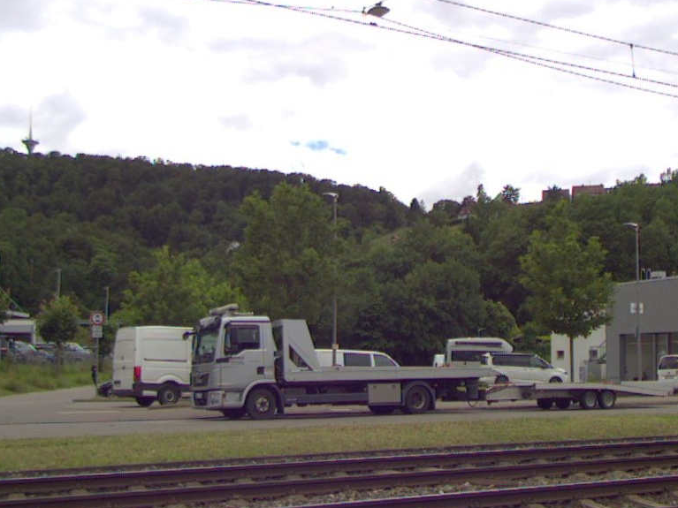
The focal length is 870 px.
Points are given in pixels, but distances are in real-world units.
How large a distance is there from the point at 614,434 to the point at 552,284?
19212 millimetres

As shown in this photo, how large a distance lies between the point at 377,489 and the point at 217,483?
64.9 inches

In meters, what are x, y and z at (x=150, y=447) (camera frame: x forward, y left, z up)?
(11.47, 2.52, -2.49)

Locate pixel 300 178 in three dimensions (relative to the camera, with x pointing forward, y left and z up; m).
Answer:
(30.05, 1.31, 2.45)

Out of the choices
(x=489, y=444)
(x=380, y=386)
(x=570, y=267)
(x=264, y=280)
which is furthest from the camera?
(x=570, y=267)

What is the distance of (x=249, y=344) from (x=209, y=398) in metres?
1.60

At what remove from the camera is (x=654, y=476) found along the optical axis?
9514 millimetres

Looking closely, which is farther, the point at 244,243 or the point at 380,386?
the point at 244,243

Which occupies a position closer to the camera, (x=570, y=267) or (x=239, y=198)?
(x=239, y=198)

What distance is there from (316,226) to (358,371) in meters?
7.72

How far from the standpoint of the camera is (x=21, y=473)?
10.0 meters

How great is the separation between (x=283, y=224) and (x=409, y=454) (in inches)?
704

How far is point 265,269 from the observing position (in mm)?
28352

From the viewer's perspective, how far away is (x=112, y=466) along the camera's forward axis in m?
10.5

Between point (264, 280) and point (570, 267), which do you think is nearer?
point (264, 280)

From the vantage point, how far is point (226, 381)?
834 inches

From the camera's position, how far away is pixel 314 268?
92.1 feet

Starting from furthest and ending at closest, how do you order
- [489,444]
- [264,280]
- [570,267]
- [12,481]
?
[570,267] > [264,280] > [489,444] > [12,481]

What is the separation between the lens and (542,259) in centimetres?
3457

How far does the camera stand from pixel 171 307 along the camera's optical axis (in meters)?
36.1

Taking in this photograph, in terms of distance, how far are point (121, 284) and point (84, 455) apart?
25.4 meters

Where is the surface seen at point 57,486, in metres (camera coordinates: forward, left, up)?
(9.50, 3.14, -2.48)

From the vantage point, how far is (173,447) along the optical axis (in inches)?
454
